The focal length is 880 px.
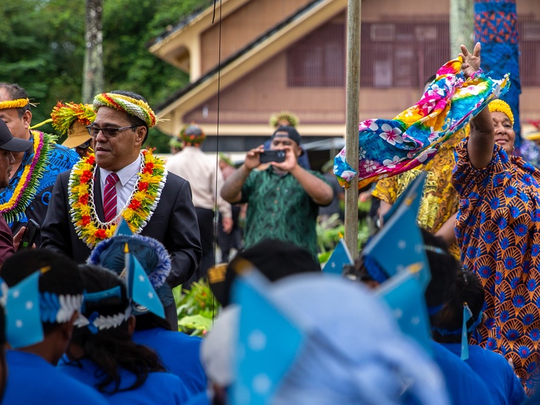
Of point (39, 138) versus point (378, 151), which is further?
point (39, 138)

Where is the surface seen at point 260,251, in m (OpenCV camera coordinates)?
(-0.03, 0.14, 2.53)

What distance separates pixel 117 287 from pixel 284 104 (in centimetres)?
2092

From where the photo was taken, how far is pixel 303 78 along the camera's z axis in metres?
23.6

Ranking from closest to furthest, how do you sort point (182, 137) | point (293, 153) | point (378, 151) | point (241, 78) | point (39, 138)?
1. point (378, 151)
2. point (39, 138)
3. point (293, 153)
4. point (182, 137)
5. point (241, 78)

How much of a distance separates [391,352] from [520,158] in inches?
127

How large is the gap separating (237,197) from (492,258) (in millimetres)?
2546

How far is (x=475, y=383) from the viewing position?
108 inches

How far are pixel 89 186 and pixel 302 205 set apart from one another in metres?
2.21

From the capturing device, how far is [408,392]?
7.29 ft

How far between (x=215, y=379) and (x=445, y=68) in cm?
279

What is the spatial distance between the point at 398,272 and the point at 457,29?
6.88 metres

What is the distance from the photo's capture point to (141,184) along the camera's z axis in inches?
175

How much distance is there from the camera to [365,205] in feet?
45.3

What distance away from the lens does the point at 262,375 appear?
1.50 m

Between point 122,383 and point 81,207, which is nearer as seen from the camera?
point 122,383

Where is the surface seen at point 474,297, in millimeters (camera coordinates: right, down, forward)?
(808, 375, 3500)

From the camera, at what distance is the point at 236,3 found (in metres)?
24.8

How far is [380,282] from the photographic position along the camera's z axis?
7.89 ft

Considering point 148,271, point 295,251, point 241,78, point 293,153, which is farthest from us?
point 241,78

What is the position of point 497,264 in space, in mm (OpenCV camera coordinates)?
(1121, 308, 4366)

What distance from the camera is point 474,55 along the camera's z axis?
14.0 ft

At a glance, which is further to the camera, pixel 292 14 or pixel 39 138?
pixel 292 14
